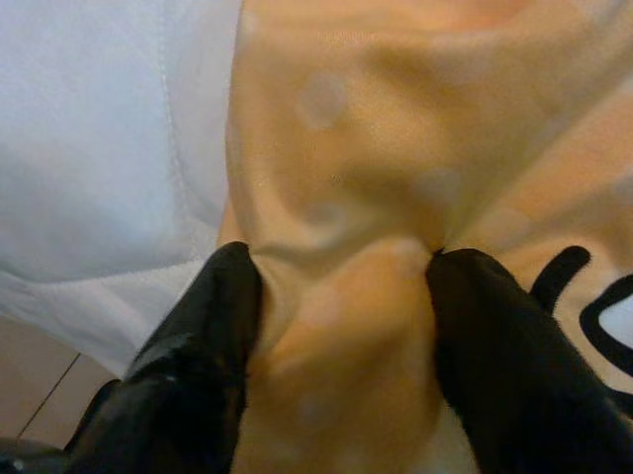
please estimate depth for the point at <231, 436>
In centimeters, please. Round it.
The camera is 7cm from the point at <231, 436>.
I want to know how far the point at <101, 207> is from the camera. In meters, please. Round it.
Looks like 0.12m.
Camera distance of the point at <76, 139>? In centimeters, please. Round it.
It's roughly 12cm from the lens.
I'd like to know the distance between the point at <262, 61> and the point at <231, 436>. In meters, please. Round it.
It comes to 0.07m.
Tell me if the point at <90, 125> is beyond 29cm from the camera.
no
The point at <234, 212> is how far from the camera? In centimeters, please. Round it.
It's about 11cm away.
